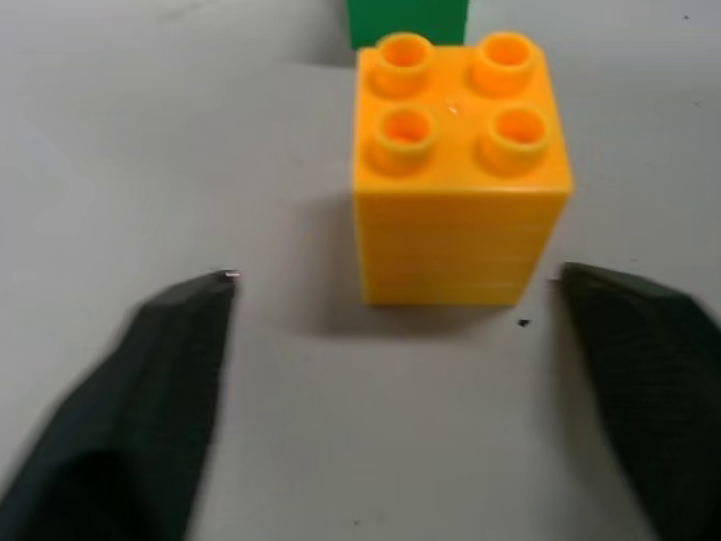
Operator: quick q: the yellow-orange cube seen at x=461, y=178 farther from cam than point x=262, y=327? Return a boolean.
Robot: false
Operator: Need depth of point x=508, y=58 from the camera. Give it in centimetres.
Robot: about 8.8 cm
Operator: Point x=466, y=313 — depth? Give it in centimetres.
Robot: about 10.8 cm
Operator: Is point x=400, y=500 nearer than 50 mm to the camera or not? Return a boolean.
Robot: false
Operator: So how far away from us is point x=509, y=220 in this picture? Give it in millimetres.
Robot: about 84 mm
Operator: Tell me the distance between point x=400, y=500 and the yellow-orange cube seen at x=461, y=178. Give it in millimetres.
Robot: about 56 mm
